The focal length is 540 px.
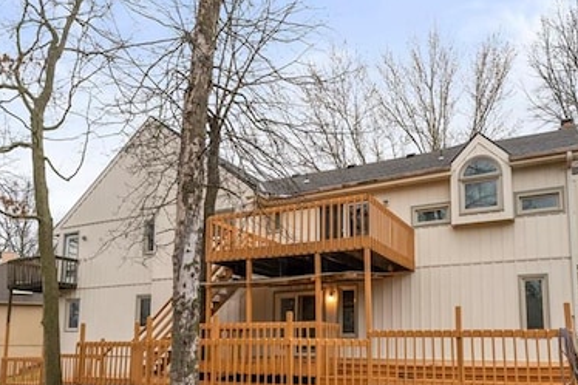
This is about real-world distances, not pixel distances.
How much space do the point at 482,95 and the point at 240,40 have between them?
17785 mm

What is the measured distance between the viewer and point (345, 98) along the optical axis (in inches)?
892

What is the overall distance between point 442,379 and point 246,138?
5.45 metres

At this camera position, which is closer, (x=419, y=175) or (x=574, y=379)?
(x=574, y=379)

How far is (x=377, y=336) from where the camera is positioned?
9.78 meters

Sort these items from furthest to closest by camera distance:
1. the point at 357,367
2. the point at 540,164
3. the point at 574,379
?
the point at 540,164 → the point at 357,367 → the point at 574,379

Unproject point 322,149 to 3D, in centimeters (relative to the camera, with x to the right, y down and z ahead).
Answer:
(64, -80, 1014)

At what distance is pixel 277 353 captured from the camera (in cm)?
944

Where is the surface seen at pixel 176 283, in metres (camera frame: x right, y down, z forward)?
(-1.35, 1.11, 6.59)

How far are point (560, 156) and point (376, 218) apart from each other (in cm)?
406

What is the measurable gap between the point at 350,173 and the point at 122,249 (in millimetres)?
7579

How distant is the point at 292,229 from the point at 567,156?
594 cm

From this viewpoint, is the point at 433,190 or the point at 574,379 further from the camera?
the point at 433,190

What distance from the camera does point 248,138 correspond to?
32.3 feet

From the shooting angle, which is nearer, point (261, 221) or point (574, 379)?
point (574, 379)

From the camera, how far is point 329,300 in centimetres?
1340

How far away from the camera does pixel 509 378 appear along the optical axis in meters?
9.30

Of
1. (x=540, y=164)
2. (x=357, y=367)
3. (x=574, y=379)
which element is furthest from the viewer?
(x=540, y=164)

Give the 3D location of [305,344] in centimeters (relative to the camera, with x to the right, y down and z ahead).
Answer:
(29, 261, 916)

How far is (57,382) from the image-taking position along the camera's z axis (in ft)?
38.8

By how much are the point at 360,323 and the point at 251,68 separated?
6563 millimetres

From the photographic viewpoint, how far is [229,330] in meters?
9.95

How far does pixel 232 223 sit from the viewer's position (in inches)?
480
